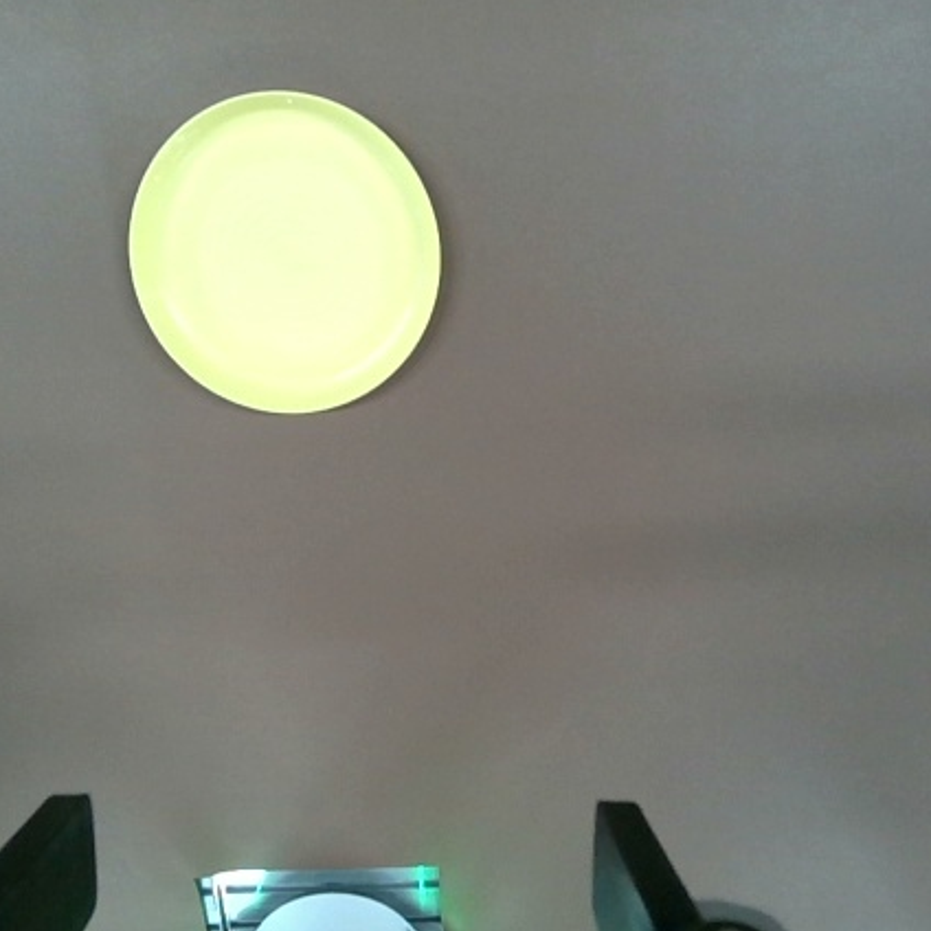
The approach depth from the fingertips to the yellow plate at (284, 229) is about 14.7 in.
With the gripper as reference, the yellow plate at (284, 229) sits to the left.
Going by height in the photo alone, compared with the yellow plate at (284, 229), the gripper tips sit lower.
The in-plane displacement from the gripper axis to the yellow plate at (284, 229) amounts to 2.4 in left and 7.4 in up.
